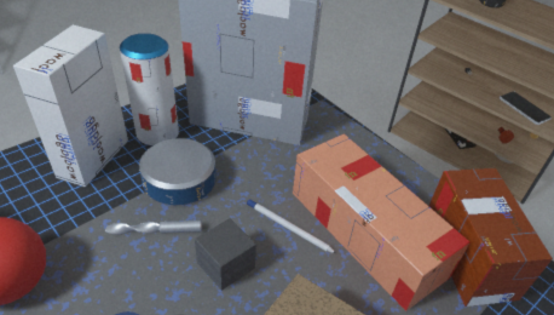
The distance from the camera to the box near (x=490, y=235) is 17.6 inches.
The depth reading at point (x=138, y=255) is 19.9 inches.
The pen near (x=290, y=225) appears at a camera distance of 21.0 inches.
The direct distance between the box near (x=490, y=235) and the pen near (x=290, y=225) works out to 8.3 inches.
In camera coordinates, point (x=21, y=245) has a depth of 17.0 inches.
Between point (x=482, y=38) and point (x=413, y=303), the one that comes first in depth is point (x=413, y=303).
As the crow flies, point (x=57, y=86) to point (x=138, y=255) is 7.2 inches.
